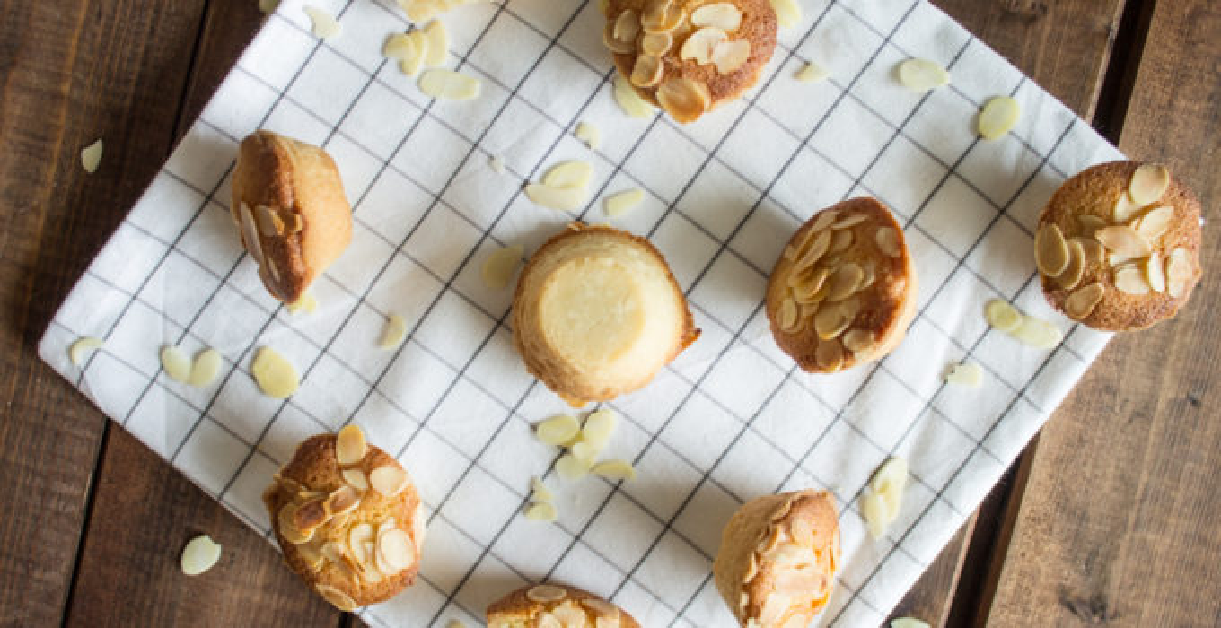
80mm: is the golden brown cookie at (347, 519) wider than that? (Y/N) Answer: N
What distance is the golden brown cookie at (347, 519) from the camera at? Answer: Around 506mm.
